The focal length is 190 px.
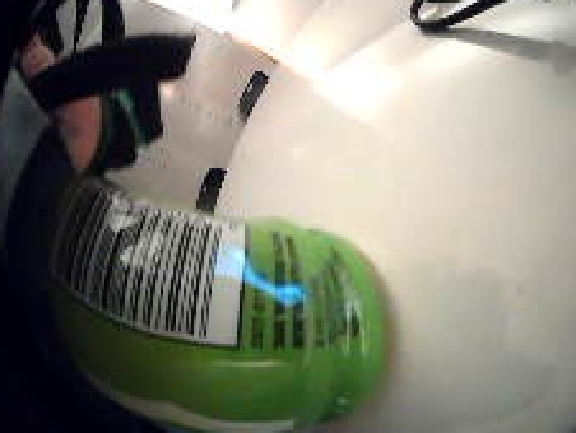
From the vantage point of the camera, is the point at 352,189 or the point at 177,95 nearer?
the point at 352,189

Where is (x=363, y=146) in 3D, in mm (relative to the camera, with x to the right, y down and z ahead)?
(26, -25, 61)

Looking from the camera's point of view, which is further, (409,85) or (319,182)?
(319,182)

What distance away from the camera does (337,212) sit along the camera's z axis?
2.62 inches

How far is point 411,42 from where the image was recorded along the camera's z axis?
0.045 metres

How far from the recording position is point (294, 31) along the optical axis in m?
0.645

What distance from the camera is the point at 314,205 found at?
3.25 inches

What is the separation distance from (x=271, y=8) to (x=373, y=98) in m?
0.982

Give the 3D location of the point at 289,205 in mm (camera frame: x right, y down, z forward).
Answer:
(1, -6, 108)

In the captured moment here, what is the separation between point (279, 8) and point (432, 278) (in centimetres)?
103.5

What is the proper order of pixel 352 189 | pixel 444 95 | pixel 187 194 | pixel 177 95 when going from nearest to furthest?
1. pixel 444 95
2. pixel 352 189
3. pixel 177 95
4. pixel 187 194

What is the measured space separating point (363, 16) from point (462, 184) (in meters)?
0.158

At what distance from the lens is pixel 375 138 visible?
5.6cm

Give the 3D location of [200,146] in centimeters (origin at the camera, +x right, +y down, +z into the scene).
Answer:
(-56.9, -40.8, 113.9)

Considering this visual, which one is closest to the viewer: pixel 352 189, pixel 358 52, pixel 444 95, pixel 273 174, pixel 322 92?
pixel 444 95

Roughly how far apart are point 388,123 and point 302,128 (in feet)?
0.270

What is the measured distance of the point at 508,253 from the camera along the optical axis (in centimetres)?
1.8

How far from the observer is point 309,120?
0.116 meters

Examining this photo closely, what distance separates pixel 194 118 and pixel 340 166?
50.48 inches

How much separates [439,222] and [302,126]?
4.57 inches

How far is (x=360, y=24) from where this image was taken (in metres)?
0.088

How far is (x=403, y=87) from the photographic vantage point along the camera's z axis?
0.047 metres

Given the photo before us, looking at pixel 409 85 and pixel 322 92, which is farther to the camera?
pixel 322 92
